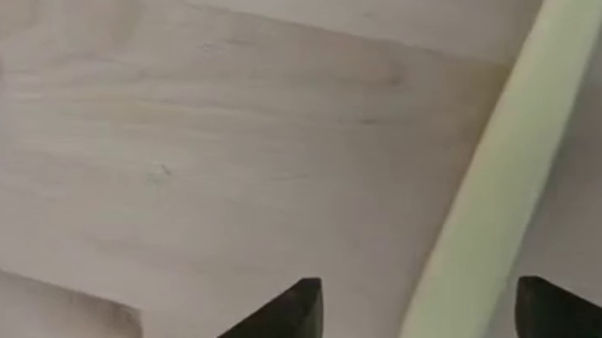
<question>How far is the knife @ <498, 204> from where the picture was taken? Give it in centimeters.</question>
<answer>10.9 centimeters or so.</answer>
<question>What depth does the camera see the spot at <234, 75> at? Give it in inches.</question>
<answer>Maybe 5.0 inches.</answer>
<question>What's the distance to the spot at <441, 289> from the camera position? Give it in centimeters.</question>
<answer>Roughly 12.4 centimeters from the viewpoint.</answer>
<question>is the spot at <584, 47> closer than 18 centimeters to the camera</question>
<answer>yes</answer>
